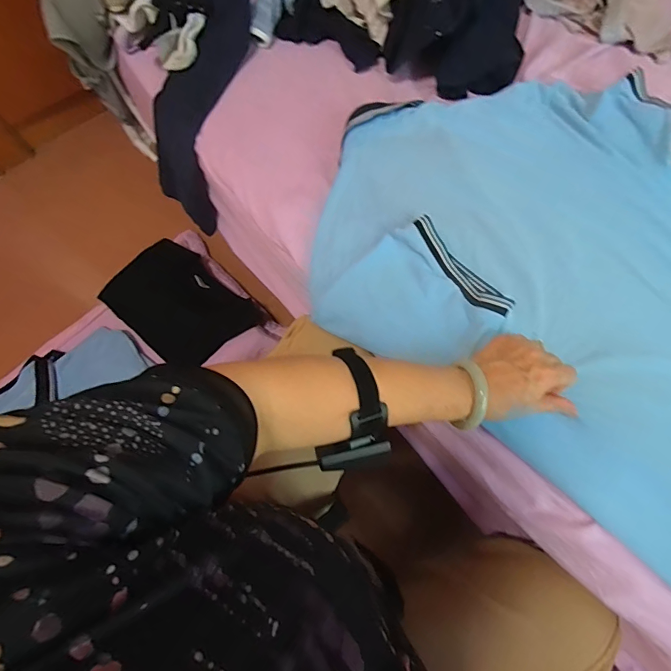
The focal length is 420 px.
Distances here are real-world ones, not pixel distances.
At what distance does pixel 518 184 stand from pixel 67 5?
2.069 feet

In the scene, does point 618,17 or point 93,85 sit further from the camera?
point 93,85

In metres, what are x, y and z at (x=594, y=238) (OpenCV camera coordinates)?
(0.309, -0.116, 0.501)

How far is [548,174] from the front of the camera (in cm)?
53.1

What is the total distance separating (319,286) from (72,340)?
2.180 feet

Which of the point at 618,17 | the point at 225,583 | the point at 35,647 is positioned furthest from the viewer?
the point at 618,17

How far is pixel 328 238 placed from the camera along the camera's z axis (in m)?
0.504

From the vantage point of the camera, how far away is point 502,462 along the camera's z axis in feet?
1.419

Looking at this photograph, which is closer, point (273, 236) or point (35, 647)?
point (35, 647)

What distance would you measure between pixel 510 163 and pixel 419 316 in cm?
23.9

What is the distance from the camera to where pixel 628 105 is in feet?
1.802

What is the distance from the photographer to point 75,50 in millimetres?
617

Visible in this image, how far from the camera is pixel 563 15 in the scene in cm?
64.8

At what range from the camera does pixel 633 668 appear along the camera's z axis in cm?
49.3

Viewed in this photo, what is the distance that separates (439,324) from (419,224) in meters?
0.115

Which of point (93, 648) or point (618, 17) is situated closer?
point (93, 648)

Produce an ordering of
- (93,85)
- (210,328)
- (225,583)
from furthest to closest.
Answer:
(210,328)
(93,85)
(225,583)

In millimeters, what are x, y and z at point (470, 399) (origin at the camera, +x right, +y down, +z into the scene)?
(128, 60, 394)

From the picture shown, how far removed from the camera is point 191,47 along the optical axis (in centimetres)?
59.1

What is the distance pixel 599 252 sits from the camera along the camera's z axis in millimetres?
494

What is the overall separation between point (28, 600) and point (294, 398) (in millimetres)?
201

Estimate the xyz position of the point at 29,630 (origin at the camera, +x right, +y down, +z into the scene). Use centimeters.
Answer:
(-10.0, 9.6, 13.8)

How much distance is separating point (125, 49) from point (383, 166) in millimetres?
437
